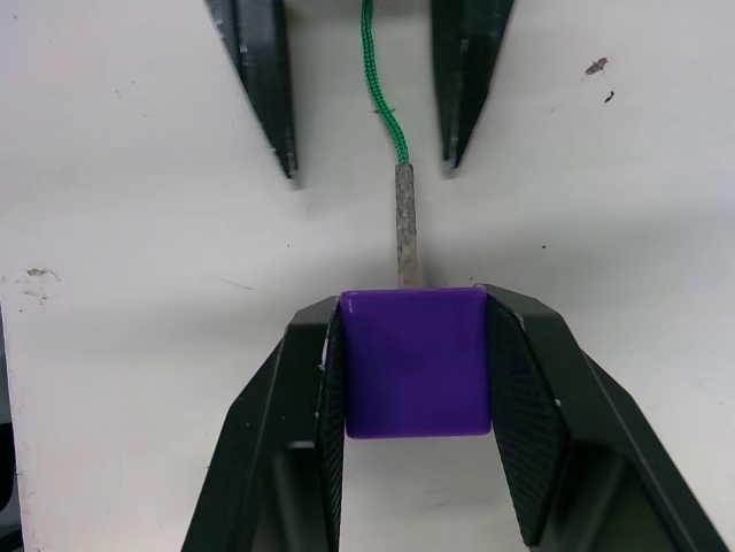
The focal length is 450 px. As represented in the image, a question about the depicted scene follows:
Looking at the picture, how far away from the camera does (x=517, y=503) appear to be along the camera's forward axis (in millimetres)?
76

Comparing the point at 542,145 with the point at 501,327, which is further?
the point at 542,145

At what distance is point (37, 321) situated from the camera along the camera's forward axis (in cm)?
11.3

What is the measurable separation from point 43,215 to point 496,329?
0.116m

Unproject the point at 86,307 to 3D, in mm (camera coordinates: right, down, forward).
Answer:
(-72, 9, 114)

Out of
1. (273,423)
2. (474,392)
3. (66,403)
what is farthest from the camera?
(66,403)

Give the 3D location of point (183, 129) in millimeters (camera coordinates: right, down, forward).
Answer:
(-49, -38, 119)

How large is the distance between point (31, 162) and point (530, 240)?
0.436ft

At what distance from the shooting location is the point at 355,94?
12.1 centimetres

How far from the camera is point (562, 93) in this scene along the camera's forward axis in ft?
0.404

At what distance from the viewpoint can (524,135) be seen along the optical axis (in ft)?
0.397

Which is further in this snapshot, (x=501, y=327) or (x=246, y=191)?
(x=246, y=191)

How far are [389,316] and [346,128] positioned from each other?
59 millimetres

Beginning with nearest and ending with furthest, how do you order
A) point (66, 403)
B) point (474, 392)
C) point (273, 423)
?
point (273, 423) → point (474, 392) → point (66, 403)

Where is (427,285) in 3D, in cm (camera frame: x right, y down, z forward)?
(1.5, 0.3, 11.5)

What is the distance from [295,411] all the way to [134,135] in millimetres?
95

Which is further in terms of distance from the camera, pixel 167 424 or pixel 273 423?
pixel 167 424

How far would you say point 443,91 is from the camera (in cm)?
10.5

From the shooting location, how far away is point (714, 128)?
0.125 m

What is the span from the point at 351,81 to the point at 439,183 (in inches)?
1.44

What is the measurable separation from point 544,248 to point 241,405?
8.7 centimetres

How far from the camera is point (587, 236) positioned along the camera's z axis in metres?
0.119

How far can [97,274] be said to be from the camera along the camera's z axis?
0.376 feet
